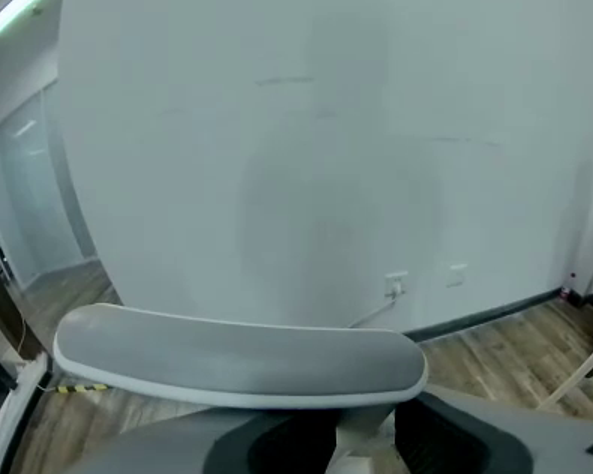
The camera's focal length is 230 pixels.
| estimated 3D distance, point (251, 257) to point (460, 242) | 743 mm |
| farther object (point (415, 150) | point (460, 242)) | point (460, 242) |
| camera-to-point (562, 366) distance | 473 mm |
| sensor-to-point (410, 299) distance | 794 mm |
